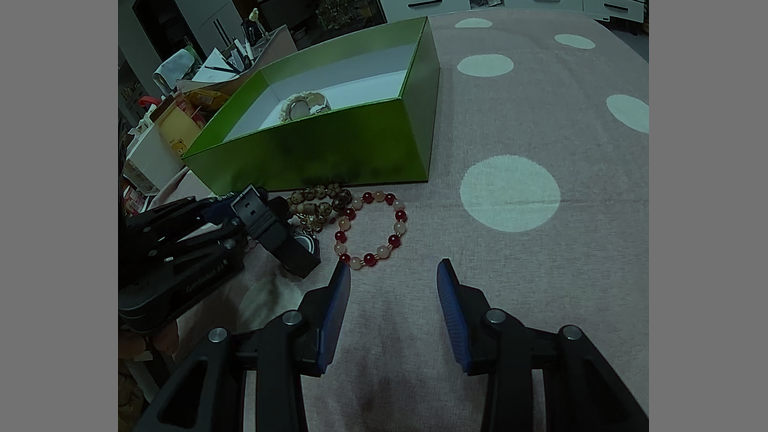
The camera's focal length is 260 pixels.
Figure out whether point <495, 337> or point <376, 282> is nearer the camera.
Point <495, 337>
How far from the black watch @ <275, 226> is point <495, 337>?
0.135 meters
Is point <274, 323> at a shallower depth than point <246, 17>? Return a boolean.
True
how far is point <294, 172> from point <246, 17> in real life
2.810 meters
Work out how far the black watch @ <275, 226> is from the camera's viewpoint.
0.154 meters
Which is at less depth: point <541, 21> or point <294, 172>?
Point <294, 172>
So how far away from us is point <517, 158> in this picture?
0.183 meters
